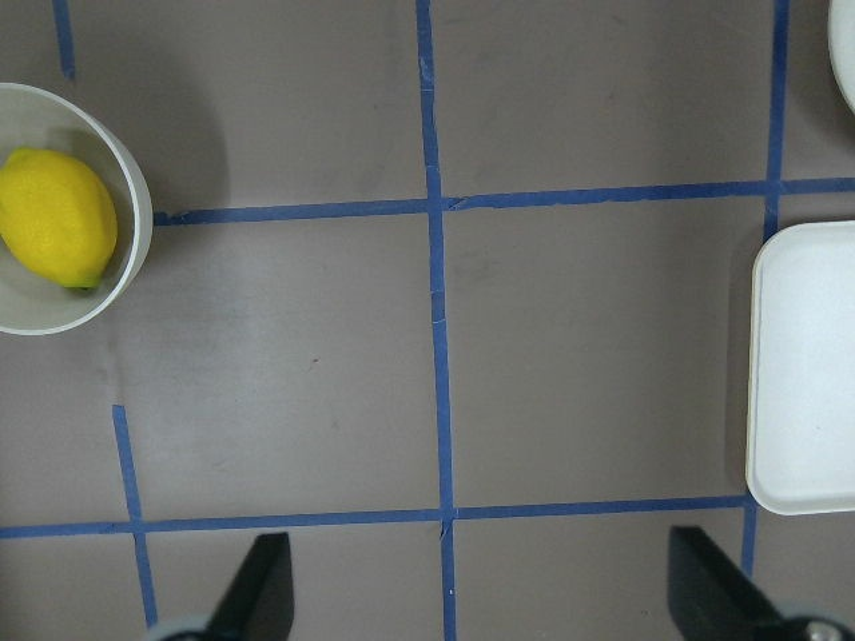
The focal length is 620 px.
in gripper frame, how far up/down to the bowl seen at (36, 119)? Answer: 6.4 in up.
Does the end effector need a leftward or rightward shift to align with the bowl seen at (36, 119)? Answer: Left.
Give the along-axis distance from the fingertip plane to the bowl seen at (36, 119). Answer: 10.6 in.
